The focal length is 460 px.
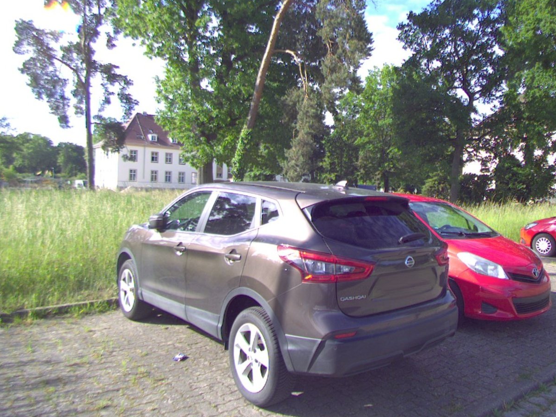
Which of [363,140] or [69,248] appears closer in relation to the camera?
[69,248]

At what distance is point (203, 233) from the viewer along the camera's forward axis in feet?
13.9

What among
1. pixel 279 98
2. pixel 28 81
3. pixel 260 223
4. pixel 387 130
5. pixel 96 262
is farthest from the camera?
pixel 387 130

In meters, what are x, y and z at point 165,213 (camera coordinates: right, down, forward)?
(-1.16, 0.05, 4.96)

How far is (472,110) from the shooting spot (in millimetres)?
36514

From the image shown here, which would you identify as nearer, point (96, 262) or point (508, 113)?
point (96, 262)

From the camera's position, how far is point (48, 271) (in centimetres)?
632

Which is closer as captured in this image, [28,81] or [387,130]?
[28,81]

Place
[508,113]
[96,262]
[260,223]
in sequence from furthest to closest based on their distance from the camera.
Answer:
[508,113] → [96,262] → [260,223]

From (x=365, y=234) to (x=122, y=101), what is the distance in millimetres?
43757

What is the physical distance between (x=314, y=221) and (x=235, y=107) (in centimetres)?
3058

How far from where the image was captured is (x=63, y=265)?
6.39 m

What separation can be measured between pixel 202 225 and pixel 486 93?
37.7m

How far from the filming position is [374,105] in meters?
57.7

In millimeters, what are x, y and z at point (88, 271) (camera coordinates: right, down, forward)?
(-2527, 813, 6515)

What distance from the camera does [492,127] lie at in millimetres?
30153

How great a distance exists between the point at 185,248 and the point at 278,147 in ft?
86.1

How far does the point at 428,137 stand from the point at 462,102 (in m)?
3.86

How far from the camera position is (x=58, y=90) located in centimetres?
4306

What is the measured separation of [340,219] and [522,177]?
194 ft

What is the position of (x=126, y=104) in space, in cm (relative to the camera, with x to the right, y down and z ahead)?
(-1375, -917, 4345)

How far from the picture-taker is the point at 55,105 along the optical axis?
42.6m

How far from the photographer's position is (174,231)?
15.2 ft
